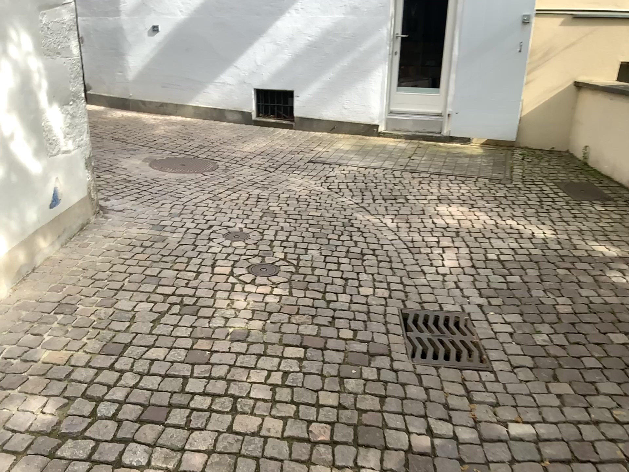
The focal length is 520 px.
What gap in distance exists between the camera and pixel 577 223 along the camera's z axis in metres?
4.27

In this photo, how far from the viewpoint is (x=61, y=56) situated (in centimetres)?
331

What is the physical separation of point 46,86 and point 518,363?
10.1 feet

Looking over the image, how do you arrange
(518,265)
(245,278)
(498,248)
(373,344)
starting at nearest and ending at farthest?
(373,344), (245,278), (518,265), (498,248)

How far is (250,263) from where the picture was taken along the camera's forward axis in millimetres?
3439

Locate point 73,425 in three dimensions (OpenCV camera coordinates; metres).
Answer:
(-0.88, 0.71, 1.97)

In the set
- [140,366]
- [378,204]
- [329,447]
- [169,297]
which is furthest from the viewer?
[378,204]

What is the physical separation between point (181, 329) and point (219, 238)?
1246mm

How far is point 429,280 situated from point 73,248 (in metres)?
2.35

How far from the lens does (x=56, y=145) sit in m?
3.31

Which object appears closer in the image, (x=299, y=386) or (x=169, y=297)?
(x=299, y=386)

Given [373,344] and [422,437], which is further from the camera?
[373,344]

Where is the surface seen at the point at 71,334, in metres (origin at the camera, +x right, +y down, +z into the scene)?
(-1.15, 0.47, 2.53)

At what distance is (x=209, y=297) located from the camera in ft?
9.75

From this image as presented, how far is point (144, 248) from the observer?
357 cm

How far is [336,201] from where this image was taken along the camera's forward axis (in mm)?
4750

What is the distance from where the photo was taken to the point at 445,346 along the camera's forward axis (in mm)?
2652

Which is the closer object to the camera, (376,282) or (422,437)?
(422,437)

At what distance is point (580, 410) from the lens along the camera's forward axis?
2186 millimetres

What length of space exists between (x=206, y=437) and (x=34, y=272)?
5.80ft

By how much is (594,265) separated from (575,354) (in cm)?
119

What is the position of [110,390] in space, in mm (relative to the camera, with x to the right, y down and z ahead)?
(-820, 638, 2160)

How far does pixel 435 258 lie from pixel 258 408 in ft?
6.46
